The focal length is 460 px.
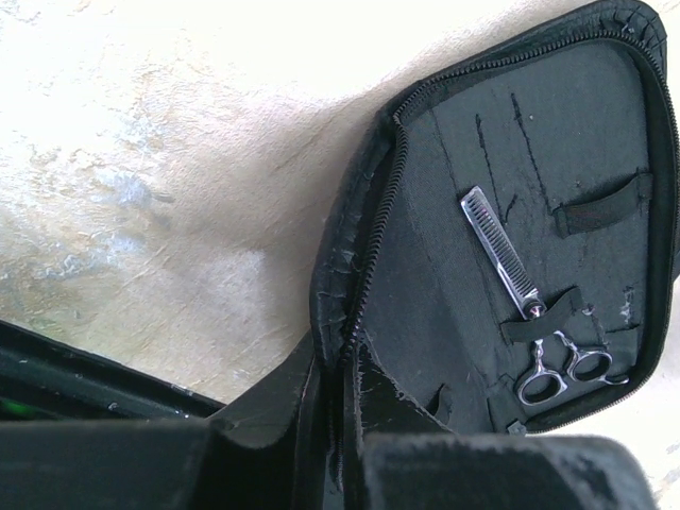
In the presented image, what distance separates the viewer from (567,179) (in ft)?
0.586

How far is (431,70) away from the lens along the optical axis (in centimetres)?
15.8

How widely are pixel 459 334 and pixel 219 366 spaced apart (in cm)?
10.4

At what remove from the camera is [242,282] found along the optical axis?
0.176 metres

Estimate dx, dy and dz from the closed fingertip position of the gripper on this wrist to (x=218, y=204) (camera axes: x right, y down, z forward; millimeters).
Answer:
(-42, -43, 11)

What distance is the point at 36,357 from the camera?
16.4cm

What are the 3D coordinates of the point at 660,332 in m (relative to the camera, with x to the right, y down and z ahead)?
(0.167, 0.040, 0.227)

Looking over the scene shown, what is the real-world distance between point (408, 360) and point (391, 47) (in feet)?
0.385

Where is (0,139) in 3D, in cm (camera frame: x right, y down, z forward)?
(-9.7, -3.3, 13.4)

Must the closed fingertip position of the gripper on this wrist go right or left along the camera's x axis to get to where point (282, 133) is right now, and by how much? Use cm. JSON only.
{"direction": "left", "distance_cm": 1.9}

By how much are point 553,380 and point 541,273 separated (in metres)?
0.073

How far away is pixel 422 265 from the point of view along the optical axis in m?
0.178

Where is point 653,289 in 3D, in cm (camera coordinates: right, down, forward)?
(15.4, 1.7, 21.4)

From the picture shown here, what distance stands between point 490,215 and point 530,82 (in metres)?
0.050

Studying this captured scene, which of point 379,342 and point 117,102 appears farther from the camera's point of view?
point 379,342

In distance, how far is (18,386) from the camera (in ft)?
0.541

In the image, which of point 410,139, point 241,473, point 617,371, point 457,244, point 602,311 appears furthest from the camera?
point 617,371

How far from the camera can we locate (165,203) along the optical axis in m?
0.155

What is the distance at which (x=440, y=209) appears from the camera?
0.173 m

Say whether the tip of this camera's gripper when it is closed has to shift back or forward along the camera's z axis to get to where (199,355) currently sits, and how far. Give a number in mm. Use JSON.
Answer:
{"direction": "forward", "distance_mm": 37}

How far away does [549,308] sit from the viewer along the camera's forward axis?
20.7 centimetres

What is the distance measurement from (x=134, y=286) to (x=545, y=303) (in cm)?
17.3

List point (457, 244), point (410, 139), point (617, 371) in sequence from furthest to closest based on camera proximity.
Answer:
point (617, 371), point (457, 244), point (410, 139)

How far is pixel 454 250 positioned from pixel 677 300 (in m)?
0.175

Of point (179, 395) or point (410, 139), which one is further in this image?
point (179, 395)

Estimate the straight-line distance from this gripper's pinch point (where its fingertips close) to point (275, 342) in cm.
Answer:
5.3
